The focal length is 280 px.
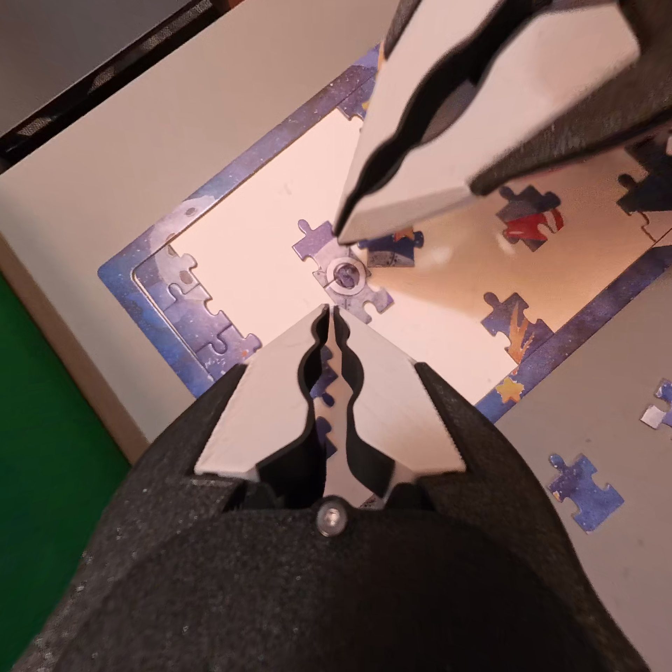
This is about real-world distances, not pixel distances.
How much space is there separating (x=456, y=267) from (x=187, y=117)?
190 millimetres

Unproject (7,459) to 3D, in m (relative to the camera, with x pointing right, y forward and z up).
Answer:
(-0.123, 0.106, -0.046)

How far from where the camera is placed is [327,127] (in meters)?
0.173

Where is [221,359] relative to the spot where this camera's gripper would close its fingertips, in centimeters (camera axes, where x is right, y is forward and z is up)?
(-6.6, 1.0, -2.8)

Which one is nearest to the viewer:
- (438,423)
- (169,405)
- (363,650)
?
(363,650)

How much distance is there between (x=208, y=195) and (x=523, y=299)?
196 mm

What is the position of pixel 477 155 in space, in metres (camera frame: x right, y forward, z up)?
(0.043, 0.086, 0.055)

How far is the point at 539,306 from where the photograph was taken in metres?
0.162

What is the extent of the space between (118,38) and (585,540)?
0.406 meters

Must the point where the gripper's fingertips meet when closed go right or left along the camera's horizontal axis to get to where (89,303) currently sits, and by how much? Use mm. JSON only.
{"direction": "left", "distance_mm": 146}

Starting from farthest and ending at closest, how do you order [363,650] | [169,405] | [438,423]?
[169,405] > [438,423] > [363,650]

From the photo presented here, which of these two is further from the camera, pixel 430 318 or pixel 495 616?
pixel 430 318

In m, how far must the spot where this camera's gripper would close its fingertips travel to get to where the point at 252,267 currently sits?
0.058

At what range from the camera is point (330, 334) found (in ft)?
0.523

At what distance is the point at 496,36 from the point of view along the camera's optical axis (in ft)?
0.274

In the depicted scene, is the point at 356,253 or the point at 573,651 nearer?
the point at 573,651

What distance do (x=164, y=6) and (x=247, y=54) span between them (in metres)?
0.064

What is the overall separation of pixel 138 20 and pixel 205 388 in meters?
0.239

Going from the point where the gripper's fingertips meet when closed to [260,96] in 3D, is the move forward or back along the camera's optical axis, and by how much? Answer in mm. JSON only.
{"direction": "forward", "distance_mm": 23}

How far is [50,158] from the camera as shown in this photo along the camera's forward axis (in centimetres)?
17.4

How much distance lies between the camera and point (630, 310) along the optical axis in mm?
160

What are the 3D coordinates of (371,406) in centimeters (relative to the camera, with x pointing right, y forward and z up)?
(1.0, 7.9, -2.0)

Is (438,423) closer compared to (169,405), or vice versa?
(438,423)

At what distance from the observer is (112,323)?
0.165m

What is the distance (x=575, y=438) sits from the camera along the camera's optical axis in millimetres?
156

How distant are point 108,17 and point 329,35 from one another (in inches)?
5.63

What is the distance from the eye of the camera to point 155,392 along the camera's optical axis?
0.530ft
